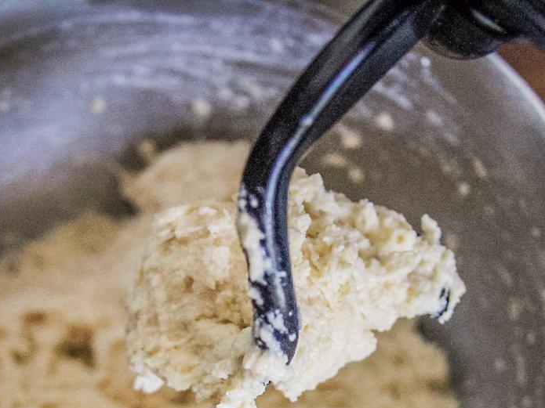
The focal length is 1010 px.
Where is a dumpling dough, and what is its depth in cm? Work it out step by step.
Position in the image: (328, 291)
Edge pixels: (131, 331), (449, 252)
Size in pixels = √((449 - 131)² + (331 - 252)²) = 328 px
True size ≈ 8.0 cm
Distance = focal length × true size / size in pixels = 1010 × 8.0 / 328 = 24.6 cm
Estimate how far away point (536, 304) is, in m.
0.29
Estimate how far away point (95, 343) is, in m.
0.33
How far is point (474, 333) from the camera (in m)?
0.32
